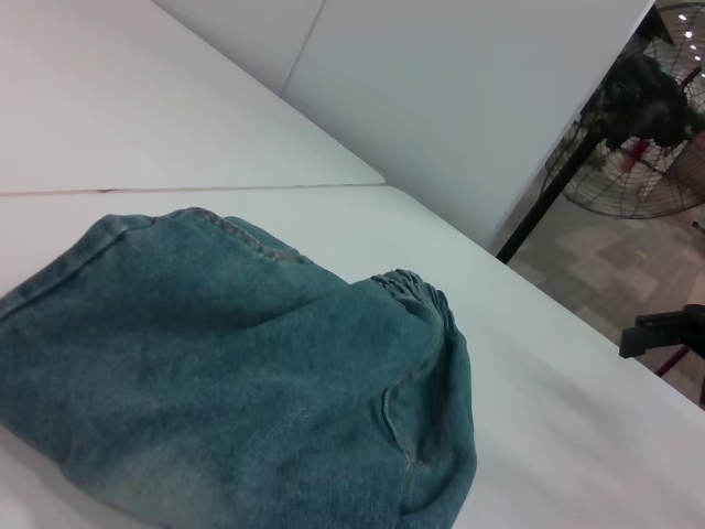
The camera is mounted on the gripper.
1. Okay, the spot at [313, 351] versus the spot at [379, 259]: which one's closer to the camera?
The spot at [313, 351]
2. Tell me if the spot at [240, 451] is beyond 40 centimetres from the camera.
No
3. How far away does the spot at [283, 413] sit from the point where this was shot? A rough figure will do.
29 centimetres
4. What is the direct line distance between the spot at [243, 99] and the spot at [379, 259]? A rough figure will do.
35 centimetres
